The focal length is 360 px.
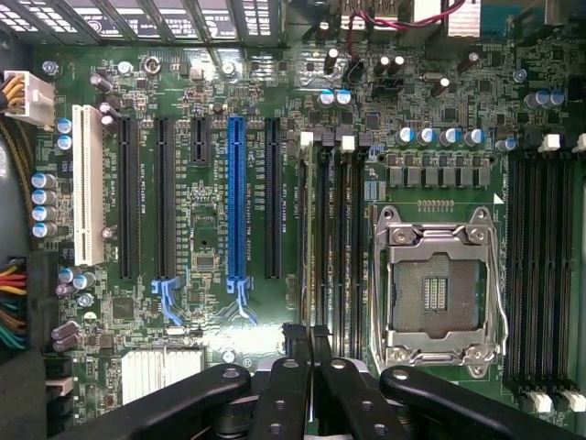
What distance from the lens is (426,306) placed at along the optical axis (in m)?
0.21

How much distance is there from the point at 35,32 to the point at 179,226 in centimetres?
12.7

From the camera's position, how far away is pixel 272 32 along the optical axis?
19.1 cm

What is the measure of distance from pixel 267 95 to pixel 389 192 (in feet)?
0.30

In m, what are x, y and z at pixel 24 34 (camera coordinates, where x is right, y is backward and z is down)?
(-0.144, -0.192, -0.102)

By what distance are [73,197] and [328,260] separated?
14.4 cm

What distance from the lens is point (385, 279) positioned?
212 millimetres

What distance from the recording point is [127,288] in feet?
0.69

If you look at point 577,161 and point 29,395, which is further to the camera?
point 577,161

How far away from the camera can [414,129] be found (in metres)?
0.21

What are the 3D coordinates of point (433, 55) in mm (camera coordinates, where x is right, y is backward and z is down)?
(82, -207, -98)

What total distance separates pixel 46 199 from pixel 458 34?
0.24 metres

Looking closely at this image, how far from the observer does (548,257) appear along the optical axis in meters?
0.21

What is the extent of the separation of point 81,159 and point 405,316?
0.660 ft

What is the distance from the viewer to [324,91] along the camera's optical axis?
0.659ft

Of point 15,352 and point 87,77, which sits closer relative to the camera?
point 15,352

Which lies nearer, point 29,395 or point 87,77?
point 29,395

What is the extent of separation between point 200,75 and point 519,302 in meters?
0.23

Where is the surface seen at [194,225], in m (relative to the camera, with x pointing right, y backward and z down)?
(-0.057, -0.209, 0.001)

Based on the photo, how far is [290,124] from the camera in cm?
20.8

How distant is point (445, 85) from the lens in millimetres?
199
